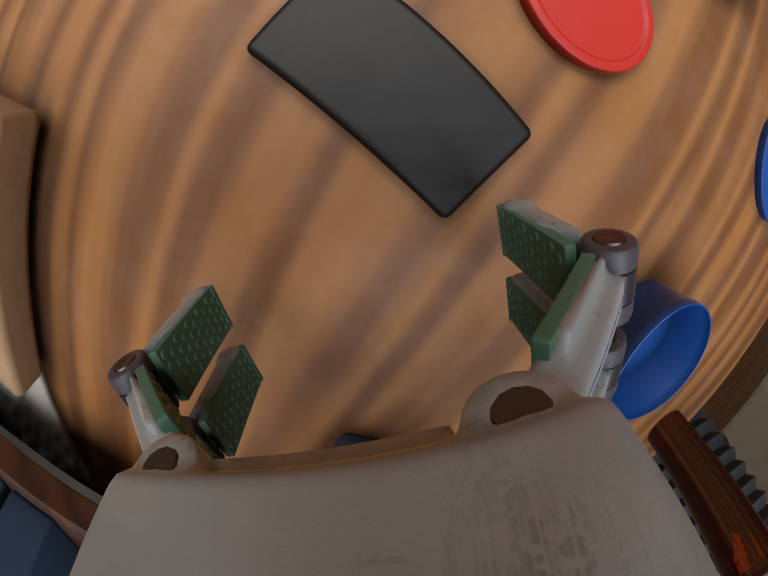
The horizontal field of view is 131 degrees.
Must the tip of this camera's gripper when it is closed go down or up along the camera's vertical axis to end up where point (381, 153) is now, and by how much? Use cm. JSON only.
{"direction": "up", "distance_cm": 6.2}

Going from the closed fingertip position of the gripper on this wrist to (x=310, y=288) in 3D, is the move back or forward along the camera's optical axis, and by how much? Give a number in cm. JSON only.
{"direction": "forward", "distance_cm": 3.8}

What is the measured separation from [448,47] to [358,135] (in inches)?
2.14

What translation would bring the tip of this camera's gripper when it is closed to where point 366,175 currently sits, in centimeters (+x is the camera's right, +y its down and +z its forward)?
(0.0, -5.6, 1.4)

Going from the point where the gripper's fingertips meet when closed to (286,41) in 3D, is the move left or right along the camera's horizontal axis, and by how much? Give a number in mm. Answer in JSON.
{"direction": "left", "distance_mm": 32}

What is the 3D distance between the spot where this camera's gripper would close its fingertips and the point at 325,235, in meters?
0.04

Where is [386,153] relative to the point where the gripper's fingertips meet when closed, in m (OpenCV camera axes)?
(0.009, -0.061, 0.003)

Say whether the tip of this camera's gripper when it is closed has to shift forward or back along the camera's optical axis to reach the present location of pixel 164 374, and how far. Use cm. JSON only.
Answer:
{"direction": "back", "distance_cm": 4.4}

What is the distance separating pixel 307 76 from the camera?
11.5 cm

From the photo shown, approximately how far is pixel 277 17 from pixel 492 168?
0.374ft

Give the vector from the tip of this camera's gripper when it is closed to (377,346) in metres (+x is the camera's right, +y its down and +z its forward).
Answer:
(0.004, 0.027, 0.056)

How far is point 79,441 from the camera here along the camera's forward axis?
9.30 inches

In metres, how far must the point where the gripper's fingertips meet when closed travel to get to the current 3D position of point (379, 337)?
0.06

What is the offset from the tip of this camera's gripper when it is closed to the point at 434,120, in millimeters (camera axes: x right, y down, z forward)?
(28, -75, -3)

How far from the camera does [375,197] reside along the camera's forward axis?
148mm

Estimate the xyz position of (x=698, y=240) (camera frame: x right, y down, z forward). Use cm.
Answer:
(22.7, -3.4, 16.4)

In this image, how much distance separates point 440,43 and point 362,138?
2.09 inches

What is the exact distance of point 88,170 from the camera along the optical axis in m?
0.13

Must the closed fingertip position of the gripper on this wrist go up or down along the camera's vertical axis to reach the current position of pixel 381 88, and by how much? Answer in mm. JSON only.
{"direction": "up", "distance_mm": 86}

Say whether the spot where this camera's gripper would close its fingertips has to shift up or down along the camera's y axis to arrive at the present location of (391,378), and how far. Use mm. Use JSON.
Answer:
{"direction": "down", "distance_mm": 49}
